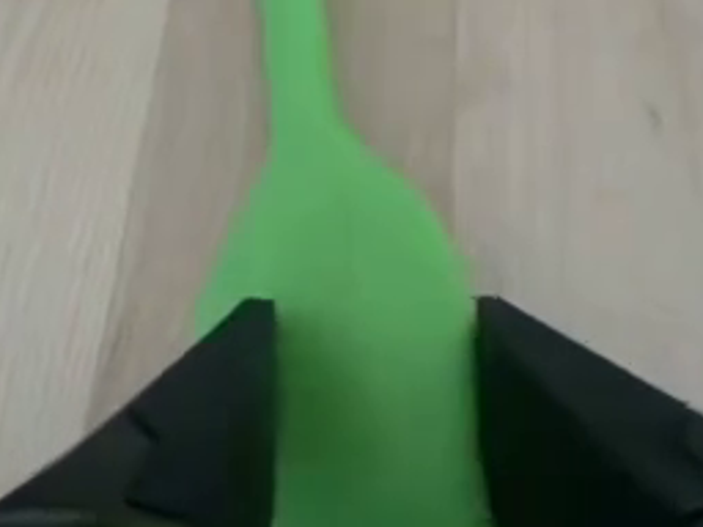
What's the camera depth reading for the point at 322,284?
Options: 110 millimetres | 51 millimetres | 75 millimetres | 163 millimetres
110 millimetres
Between the green spatula @ 344,303 and the point at 317,229, how far is it? Measure in mm.
11 millimetres
Between the point at 322,284 and the point at 284,377, what's the distance? Measure in mm.
12 millimetres
The point at 100,489 nearer to the lens than the green spatula @ 344,303?
Options: No | Yes
Yes
Give an estimate of the distance between the point at 358,39 and the point at 372,520.
Options: 70 millimetres | 37 millimetres
70 millimetres
I'd like to know how much farther the point at 358,39 is than the point at 372,520 from where the camera is.
Options: 32 millimetres | 16 millimetres
32 millimetres
